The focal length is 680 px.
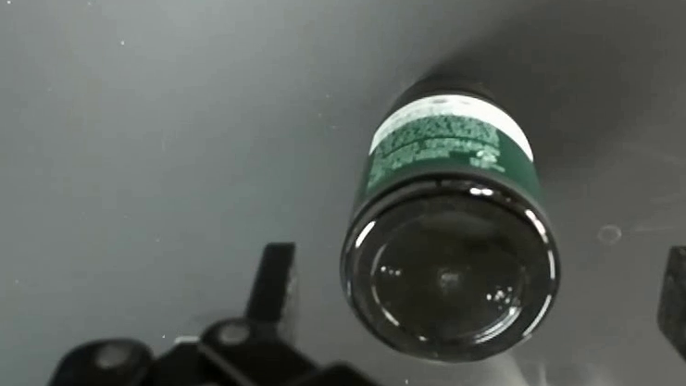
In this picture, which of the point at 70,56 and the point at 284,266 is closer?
the point at 284,266

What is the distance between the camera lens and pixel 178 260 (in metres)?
0.354

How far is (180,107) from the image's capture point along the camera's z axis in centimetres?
31.5

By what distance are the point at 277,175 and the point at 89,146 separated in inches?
3.63

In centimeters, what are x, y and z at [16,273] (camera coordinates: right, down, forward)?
(-17.7, 4.4, 37.1)

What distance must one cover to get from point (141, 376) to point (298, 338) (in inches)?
10.52

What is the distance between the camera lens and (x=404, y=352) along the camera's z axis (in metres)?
0.202

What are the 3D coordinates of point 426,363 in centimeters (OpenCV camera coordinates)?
(4.5, 9.2, 36.4)

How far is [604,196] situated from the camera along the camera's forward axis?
1.012 ft

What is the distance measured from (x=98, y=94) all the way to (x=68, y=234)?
82 mm

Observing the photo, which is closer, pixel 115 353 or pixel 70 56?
pixel 115 353

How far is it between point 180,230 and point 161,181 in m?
0.028

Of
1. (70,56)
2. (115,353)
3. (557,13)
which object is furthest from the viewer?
(70,56)

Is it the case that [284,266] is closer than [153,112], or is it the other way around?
[284,266]

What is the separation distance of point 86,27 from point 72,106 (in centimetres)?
4.0

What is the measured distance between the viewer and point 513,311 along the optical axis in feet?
0.631

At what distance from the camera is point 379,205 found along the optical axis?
186 millimetres

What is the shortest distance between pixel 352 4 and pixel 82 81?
0.131 m

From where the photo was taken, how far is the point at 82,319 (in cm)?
38.0

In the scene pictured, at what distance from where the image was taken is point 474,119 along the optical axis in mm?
216

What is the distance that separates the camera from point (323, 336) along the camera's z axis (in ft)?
1.194

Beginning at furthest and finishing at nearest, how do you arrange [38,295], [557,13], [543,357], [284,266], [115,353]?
[38,295], [543,357], [557,13], [284,266], [115,353]

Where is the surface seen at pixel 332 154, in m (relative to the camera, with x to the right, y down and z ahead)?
(-0.005, -0.018, 0.316)
